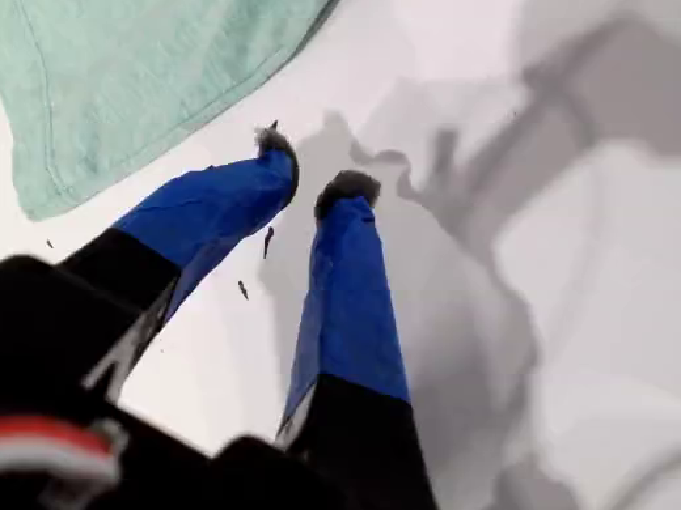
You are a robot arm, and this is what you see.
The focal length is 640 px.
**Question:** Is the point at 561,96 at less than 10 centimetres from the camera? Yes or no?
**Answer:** no

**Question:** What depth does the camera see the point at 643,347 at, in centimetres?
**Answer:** 15.6 centimetres

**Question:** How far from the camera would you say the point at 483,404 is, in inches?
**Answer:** 7.1 inches

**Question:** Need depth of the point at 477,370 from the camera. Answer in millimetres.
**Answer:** 179 millimetres

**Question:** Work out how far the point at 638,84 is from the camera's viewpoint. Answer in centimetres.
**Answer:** 14.4 centimetres

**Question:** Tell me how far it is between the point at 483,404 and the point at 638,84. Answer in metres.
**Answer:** 0.091 metres

